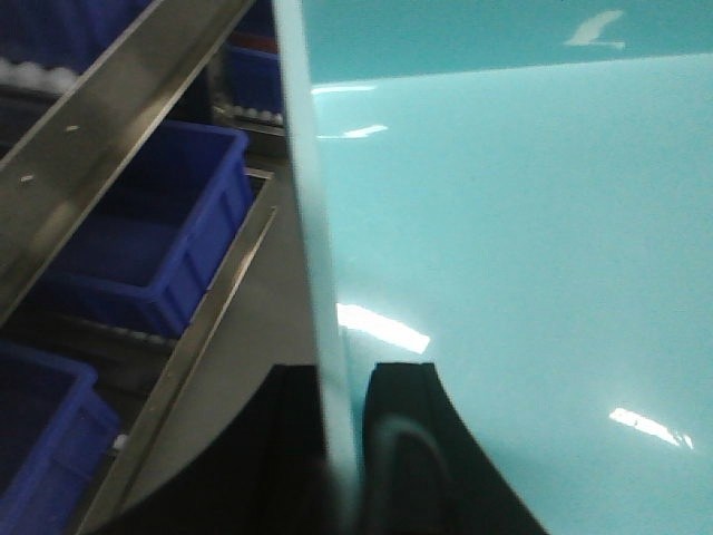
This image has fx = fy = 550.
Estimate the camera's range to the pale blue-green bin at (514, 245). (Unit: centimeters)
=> Approximately 19.6 cm.
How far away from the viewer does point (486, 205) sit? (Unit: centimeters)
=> 20.2 cm or so.
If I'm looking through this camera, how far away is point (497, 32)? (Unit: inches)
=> Approximately 8.4 in.
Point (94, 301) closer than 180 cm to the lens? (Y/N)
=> Y
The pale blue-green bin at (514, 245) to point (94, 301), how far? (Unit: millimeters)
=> Straight line: 812 mm.
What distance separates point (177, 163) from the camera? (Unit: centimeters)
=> Roughly 107.0 cm.
